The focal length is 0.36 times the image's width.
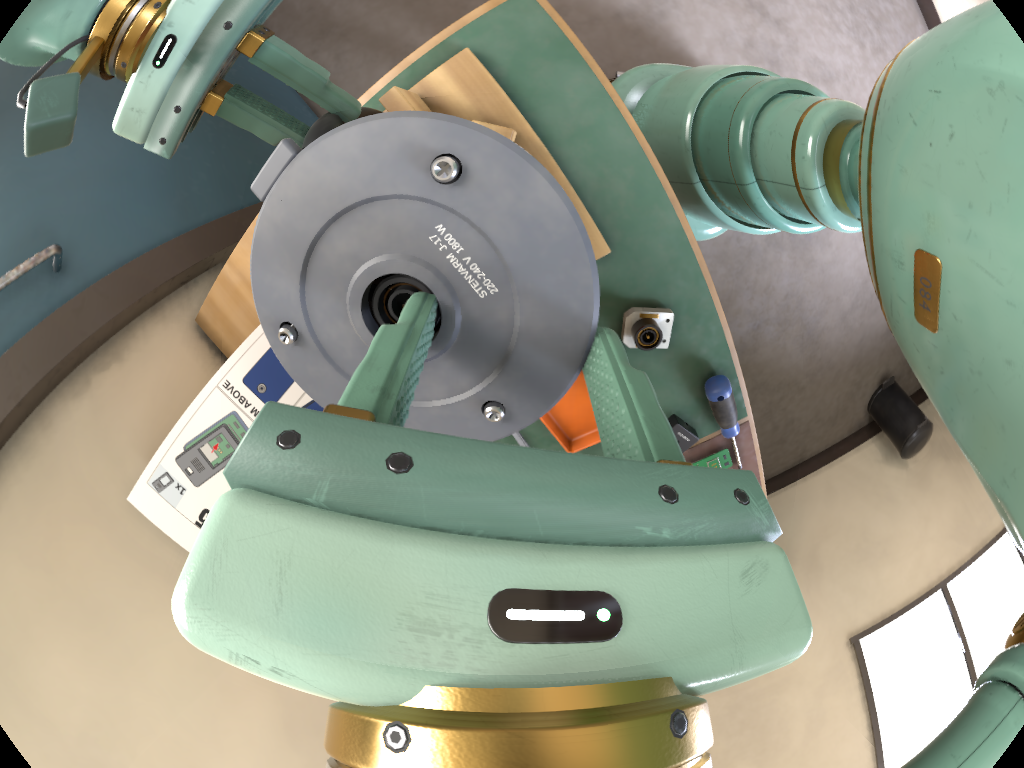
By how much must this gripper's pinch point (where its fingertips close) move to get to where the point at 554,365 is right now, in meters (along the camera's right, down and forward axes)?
(0.017, 0.015, 0.001)

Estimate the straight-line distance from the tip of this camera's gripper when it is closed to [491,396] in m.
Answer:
0.03

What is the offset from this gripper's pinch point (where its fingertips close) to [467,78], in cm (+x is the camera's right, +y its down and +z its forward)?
(-3.7, -22.6, 7.7)

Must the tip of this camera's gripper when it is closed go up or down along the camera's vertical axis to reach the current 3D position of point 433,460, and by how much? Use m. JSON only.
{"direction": "down", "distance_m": 0.035}

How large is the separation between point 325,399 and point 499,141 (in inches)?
5.69

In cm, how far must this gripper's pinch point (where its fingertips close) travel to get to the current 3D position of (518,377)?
2.0

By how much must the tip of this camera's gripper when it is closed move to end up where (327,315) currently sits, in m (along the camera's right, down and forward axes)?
(-0.081, -0.008, -0.005)

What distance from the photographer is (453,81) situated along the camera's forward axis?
23.0cm

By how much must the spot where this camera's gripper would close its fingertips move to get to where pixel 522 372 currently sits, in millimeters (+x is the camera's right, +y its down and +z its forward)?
(4, 17, 4)

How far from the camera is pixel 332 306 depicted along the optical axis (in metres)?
0.14

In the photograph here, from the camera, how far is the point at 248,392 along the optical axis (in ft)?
1.05

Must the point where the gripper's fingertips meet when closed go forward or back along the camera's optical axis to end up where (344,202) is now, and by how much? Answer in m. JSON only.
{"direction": "back", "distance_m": 0.036}

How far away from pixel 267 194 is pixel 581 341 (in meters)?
0.14

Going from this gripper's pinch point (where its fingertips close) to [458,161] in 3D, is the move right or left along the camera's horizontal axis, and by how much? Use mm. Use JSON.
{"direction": "left", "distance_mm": 19}

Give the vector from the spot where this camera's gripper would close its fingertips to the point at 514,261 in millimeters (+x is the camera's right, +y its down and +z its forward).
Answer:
(0, -21, -24)

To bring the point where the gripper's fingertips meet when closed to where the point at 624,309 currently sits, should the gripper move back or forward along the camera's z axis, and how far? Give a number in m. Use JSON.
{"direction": "forward", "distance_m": 0.207}

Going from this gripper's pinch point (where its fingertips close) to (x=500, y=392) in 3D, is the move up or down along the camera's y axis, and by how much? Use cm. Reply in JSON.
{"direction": "down", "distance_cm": 2.6}

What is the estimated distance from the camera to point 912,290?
139 millimetres

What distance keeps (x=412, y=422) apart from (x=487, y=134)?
13.2 cm

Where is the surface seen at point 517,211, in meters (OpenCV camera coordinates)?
(0.002, -0.058, 0.116)
